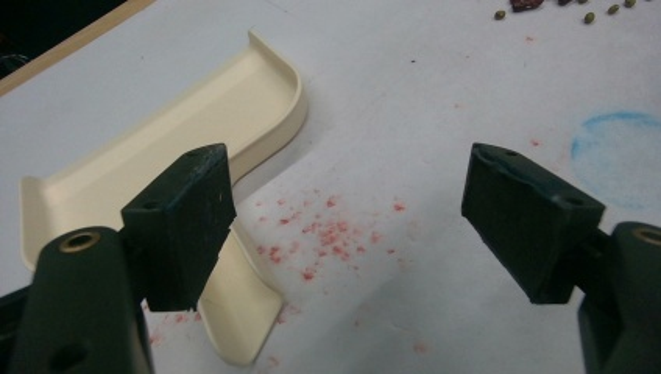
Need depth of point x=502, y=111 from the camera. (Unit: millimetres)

167 millimetres

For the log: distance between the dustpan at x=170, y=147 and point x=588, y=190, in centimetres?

22.1 centimetres

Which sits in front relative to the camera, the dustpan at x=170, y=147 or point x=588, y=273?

point x=588, y=273

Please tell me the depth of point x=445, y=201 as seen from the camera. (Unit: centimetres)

15.0 centimetres

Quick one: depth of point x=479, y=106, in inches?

6.8 inches

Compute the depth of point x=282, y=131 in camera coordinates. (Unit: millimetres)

180 millimetres

